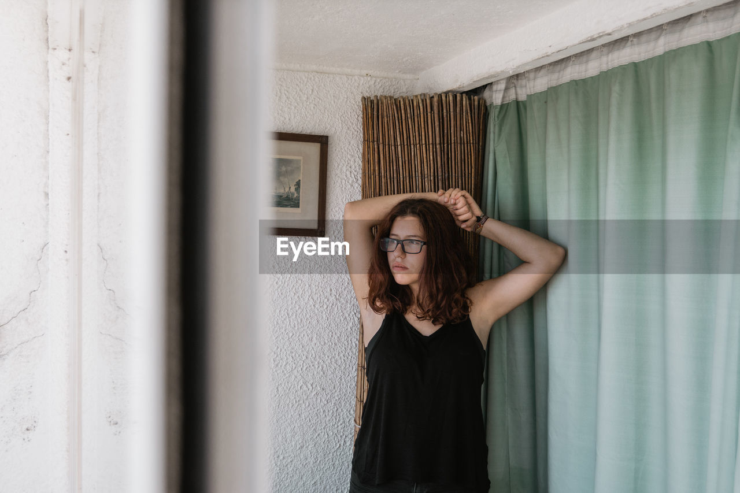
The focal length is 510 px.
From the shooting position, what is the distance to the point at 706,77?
1224mm

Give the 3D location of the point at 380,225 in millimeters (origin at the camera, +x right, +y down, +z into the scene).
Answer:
(38, -74, 1817)

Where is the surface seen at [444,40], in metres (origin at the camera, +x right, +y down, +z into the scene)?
(0.27, -0.75, 1.85)

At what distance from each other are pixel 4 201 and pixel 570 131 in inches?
62.9

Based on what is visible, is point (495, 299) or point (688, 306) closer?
point (688, 306)

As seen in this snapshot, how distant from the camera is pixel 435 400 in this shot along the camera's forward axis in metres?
1.59

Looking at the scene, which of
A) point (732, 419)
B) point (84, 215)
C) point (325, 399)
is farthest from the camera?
point (325, 399)

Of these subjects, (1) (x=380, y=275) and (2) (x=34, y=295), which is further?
(1) (x=380, y=275)

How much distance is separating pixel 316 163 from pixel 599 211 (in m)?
1.13

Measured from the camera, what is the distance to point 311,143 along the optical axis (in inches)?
83.9

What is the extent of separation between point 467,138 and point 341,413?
127cm

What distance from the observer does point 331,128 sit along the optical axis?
2180 mm

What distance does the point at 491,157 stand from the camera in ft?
6.33

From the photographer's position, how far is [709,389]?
1.23 m

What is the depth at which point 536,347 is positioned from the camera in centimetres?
176

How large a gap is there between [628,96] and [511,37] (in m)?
0.50

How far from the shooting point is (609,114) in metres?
1.47

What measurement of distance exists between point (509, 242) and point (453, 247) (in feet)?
0.61

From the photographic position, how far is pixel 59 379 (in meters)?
0.25

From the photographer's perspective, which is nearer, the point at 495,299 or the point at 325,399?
the point at 495,299

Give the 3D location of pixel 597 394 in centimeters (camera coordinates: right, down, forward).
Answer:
(68, 44, 152)

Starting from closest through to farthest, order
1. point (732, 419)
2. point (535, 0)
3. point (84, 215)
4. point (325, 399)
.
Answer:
point (84, 215)
point (732, 419)
point (535, 0)
point (325, 399)

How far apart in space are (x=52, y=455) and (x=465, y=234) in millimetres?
1766
